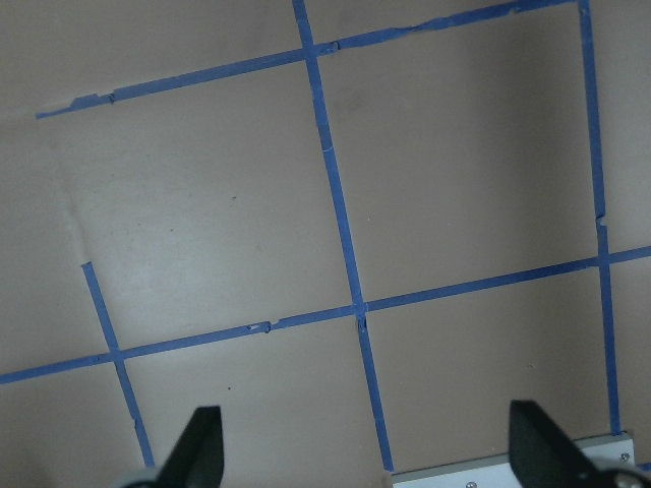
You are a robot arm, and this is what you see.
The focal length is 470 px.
Input: What is the distance between the camera and the surface at (350,243)?
Options: 44.7 cm | 23.1 cm
Output: 44.7 cm
Input: Is the surface at (136,218) less than 30 cm out from the lens?
Options: Yes | No
Output: No
Input: which of the surface at (497,403) and the surface at (551,19) does the camera see from farther away
Options: the surface at (497,403) | the surface at (551,19)
Output: the surface at (497,403)
Input: how far between the surface at (497,403) and the surface at (566,220)
Options: 19.6 cm | 11.6 cm | 6.9 cm | 4.1 cm
Output: 19.6 cm
Input: Quick check: how far is the surface at (551,19) from the surface at (98,435)?
Options: 58.9 cm | 32.3 cm | 107.3 cm | 195.5 cm
Output: 58.9 cm
